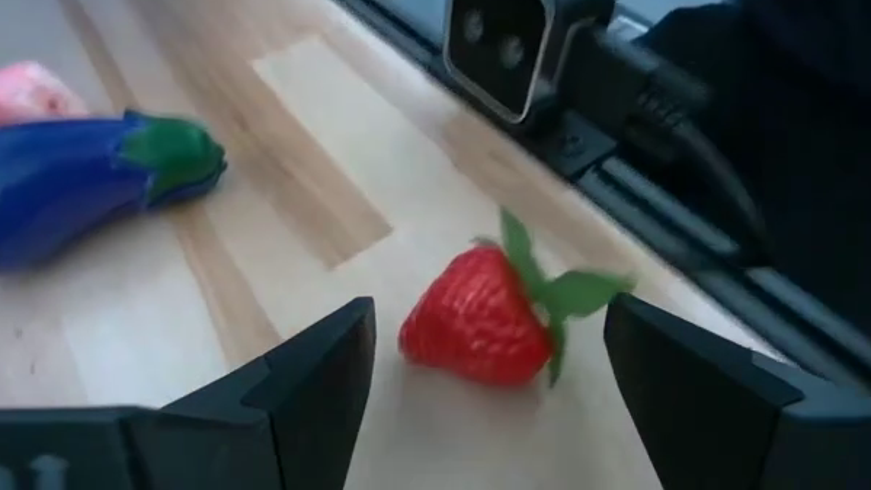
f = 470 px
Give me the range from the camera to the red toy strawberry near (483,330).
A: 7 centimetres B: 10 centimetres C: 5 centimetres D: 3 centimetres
B
